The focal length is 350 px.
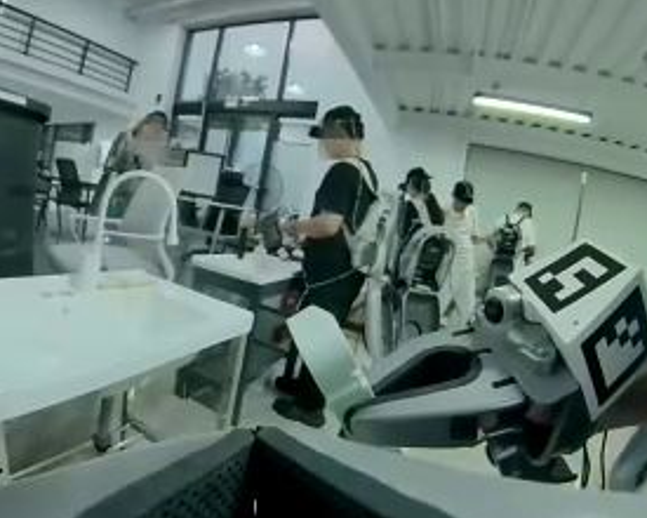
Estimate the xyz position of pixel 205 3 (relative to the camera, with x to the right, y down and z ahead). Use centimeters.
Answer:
(-204.6, -482.2, 548.5)

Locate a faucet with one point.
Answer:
[95,227]

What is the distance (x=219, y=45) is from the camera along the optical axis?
6254mm

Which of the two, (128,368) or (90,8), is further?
(90,8)

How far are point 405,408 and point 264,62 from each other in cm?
703.0

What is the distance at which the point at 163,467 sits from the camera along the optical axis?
0.07m

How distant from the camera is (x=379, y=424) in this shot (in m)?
0.22

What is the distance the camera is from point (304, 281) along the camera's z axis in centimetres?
184.2

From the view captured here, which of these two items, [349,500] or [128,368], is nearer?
[349,500]

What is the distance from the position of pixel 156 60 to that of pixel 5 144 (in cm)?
725.5

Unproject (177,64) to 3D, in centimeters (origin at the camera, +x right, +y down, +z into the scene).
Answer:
(-301.0, -419.8, 654.0)

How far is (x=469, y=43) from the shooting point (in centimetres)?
301.2

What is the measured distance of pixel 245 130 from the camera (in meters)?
6.36

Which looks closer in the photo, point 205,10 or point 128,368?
point 128,368

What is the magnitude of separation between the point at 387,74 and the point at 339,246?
304.7 cm

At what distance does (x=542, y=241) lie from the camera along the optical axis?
498.6 centimetres

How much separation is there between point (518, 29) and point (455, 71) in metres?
0.83

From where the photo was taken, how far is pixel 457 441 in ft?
0.71
